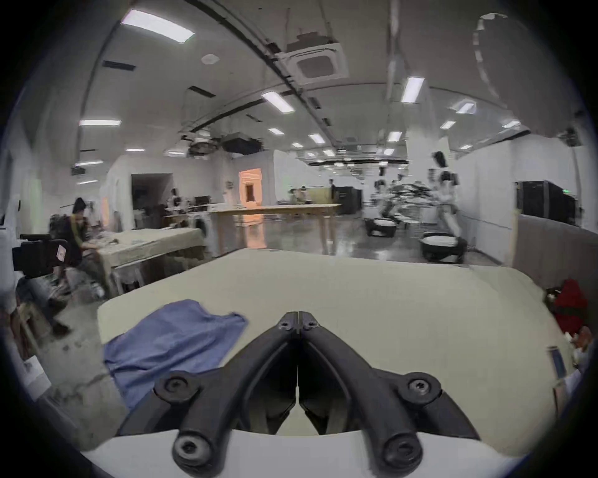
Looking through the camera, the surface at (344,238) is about 3.8 m away.
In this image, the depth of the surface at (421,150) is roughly 4.3 m.
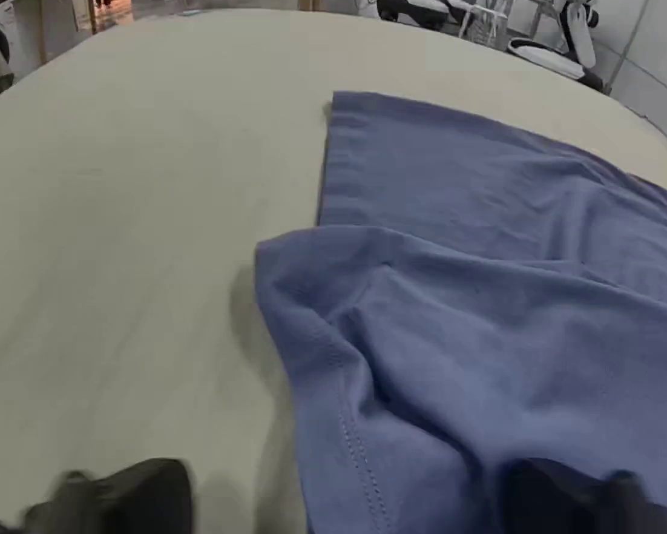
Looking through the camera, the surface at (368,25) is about 0.6 m away.
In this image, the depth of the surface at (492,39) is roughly 2.4 m.
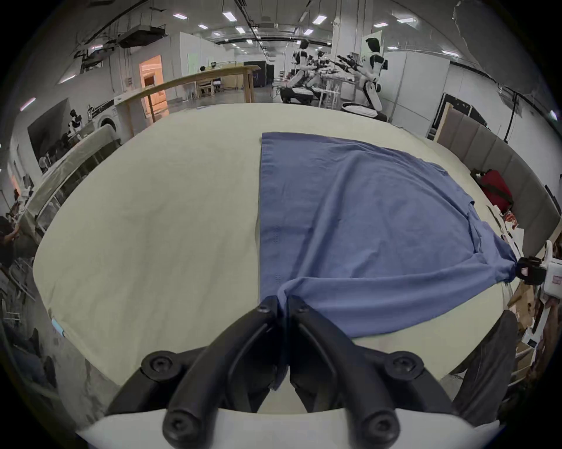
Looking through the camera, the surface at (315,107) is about 0.8 m away.
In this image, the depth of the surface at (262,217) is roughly 0.2 m.
